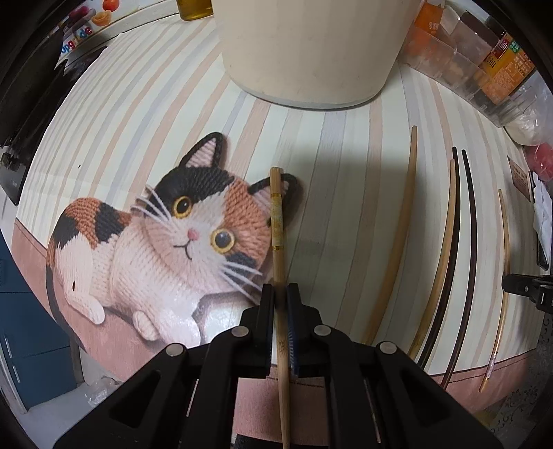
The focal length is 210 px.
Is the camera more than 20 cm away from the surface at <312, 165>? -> no
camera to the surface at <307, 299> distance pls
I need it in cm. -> Its depth is about 12.8 cm.
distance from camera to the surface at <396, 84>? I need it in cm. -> It's about 15.5 cm away.
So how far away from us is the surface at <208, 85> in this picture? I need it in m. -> Maybe 0.157 m.
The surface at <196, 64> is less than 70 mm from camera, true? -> no
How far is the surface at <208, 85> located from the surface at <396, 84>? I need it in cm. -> They're about 19.3 cm apart.
